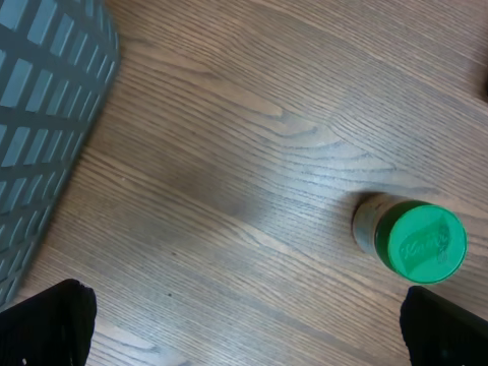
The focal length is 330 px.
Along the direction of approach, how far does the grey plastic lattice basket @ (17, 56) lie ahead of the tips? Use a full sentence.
Only counting the approach direction, the grey plastic lattice basket @ (17, 56) is forward of the fingertip plane by 0.104 m.
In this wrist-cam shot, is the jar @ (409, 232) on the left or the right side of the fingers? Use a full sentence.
Measured against the claw, the jar @ (409, 232) lies right.
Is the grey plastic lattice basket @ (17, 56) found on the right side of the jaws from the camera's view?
No.
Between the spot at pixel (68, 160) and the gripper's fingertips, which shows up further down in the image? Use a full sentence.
In the image, the gripper's fingertips appear further down.
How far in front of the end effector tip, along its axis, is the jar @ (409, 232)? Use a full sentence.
The remaining forward travel before the fingers are even with the jar @ (409, 232) is 0.148 m.
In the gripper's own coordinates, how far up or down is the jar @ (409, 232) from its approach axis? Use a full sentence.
The up/down move of the end effector in its own frame that lines it up with the jar @ (409, 232) is 0.078 m down.
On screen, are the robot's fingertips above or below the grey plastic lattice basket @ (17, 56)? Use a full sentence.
In the photo, the robot's fingertips are below the grey plastic lattice basket @ (17, 56).
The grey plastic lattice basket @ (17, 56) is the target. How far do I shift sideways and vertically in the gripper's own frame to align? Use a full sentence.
The sideways and vertical offset from the gripper's axis to the grey plastic lattice basket @ (17, 56) is 0.113 m to the left and 0.058 m up.
